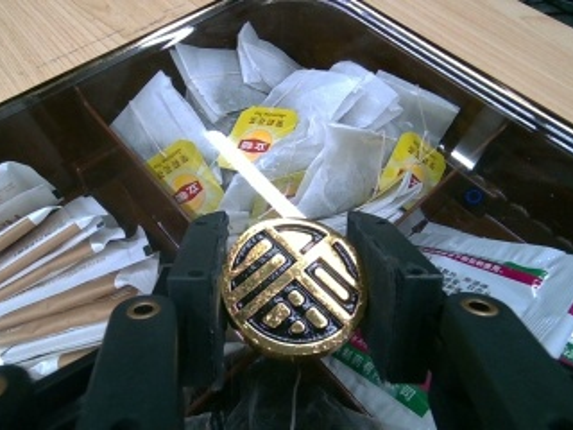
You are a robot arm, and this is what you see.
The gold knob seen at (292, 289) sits 8.1 cm from the camera.
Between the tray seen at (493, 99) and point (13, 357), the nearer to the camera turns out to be point (13, 357).
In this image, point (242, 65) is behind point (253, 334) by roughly 10.7 cm.
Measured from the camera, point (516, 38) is 28.4 cm away.
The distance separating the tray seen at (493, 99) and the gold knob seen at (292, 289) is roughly 12.9 cm.
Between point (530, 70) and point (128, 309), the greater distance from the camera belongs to point (530, 70).
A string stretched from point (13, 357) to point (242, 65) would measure 14.8 cm.
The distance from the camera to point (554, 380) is 5.3 cm.
